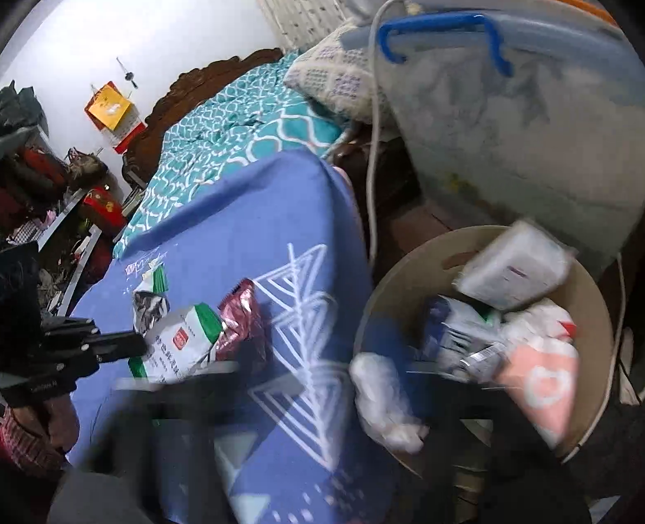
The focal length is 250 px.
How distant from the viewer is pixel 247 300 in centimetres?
21.0

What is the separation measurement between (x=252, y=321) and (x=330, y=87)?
42.3 cm

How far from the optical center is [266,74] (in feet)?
5.14

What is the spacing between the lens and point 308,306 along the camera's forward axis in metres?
0.21

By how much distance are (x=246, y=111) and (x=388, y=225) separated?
100.4 centimetres

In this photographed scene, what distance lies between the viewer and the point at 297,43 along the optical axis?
5.014 ft

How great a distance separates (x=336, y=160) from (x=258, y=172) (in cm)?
15.0

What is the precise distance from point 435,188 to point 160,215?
80.7cm

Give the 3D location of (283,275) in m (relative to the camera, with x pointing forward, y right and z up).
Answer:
(0.261, -0.041, -0.014)

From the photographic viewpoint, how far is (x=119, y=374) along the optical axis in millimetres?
262

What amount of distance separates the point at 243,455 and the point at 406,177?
0.51 metres

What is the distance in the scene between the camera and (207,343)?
0.14m

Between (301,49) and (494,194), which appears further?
(301,49)

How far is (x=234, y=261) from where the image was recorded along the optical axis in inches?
12.51

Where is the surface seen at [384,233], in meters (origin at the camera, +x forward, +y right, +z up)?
(0.528, 0.133, 0.061)

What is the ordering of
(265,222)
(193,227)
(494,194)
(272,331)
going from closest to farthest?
(272,331), (494,194), (265,222), (193,227)

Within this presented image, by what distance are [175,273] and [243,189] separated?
0.19 metres

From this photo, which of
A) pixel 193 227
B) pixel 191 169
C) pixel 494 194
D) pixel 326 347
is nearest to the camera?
pixel 326 347

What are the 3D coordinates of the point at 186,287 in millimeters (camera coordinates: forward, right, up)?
(332, -199, -37)

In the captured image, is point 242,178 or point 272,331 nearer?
point 272,331

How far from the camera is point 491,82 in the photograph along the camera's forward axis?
143 millimetres

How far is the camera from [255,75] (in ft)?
5.19

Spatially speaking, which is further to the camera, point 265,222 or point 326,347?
point 265,222
